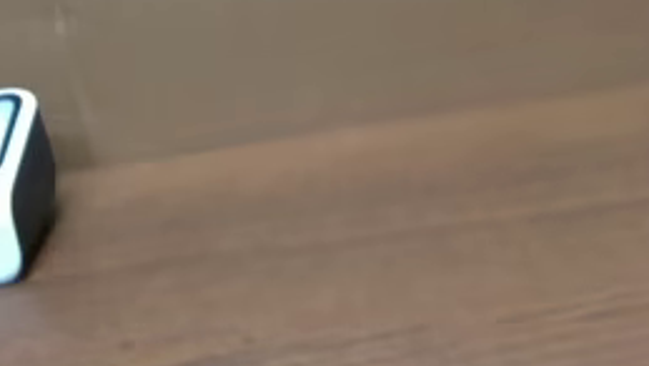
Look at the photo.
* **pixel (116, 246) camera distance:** 52.9 cm.
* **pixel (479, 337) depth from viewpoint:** 40.0 cm.
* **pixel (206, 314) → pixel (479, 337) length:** 14.8 cm.
